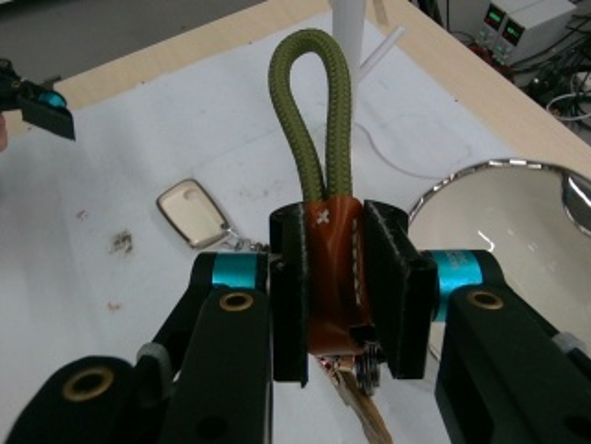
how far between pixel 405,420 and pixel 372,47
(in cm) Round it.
roughly 37 centimetres
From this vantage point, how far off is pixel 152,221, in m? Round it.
roughly 0.34 metres
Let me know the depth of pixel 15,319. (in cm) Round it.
roughly 30 centimetres
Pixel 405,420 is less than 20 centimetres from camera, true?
no
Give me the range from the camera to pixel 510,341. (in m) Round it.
roughly 0.06 metres
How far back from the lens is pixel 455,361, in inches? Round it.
roughly 3 inches
